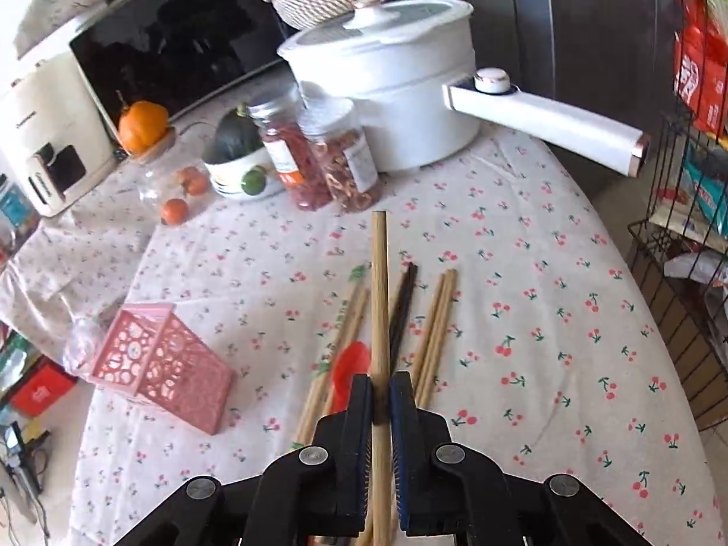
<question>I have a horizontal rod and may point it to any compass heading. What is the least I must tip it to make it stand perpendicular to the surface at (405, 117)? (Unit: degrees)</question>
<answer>3</answer>
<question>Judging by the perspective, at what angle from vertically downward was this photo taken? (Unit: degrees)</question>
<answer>43</answer>
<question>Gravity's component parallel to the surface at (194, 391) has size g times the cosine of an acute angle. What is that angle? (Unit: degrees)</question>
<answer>0</answer>
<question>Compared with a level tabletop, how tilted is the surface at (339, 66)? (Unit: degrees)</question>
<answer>89</answer>
